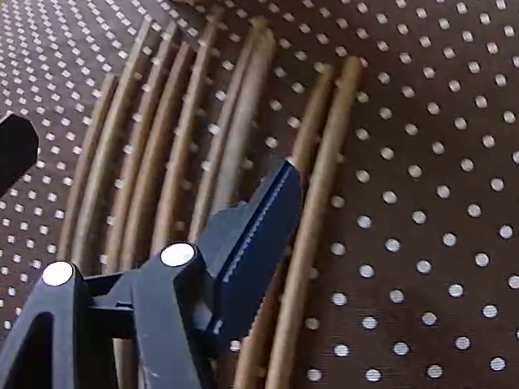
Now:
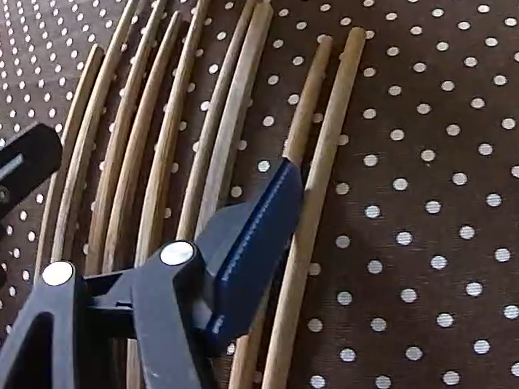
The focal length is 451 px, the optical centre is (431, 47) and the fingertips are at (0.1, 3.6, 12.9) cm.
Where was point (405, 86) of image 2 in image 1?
[395, 109]
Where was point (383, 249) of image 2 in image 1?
[374, 255]
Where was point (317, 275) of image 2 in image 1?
[315, 279]
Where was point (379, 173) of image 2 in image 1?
[371, 188]
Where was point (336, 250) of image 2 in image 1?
[332, 256]
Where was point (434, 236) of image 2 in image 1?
[420, 243]
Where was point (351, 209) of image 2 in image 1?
[346, 220]
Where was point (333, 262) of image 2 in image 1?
[330, 267]
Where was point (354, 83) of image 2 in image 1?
[351, 108]
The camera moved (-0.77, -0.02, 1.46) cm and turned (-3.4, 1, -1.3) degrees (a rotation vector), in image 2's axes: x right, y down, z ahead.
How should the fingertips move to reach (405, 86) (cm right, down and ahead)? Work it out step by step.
Same point in image 1: (395, 109)
Lens distortion: small
With the camera's turn undone = (395, 109) rotated by (3.4, -1, 1.3) degrees = (386, 81)
Disparity in x = 386 − 405 = -19 px
Pixels from centre = 386 − 431 = -45 px
Depth = (focal length × move right − pixels from centre × move ahead) / disparity = (451 × (-0.77) − (-45) × 1.46) / (-19) = (-347.27 − (-65.7)) / (-19) = -281.57 / (-19) = 14.8 cm
Right of the camera = (x − centre x) × depth / focal length = (405 − 431) × 14.8 / 451 = -0.9 cm
Down from the camera = (y − centre y) × depth / focal length = (86 − 47) × 14.8 / 451 = 1.3 cm
Offset = (right, down, depth) − fingertips = (-0.9, 1.3, 14.8) − (0.1, 3.6, 12.9) = (-1.0, -2.3, 1.9) cm
Between the fingers? no
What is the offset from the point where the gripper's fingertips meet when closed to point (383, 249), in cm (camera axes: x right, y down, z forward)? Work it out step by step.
Same point in image 1: (374, 255)
Lens distortion: too large to triangulate
Estimated depth ≈ 11.5 cm
Right of the camera ≈ -1.3 cm
Down from the camera ≈ 5.6 cm
Offset = (right, down, depth) − fingertips = (-1.3, 5.6, 11.5) − (0.1, 3.6, 12.9) = (-1.4, 2.0, -1.4) cm
Between the fingers? maybe
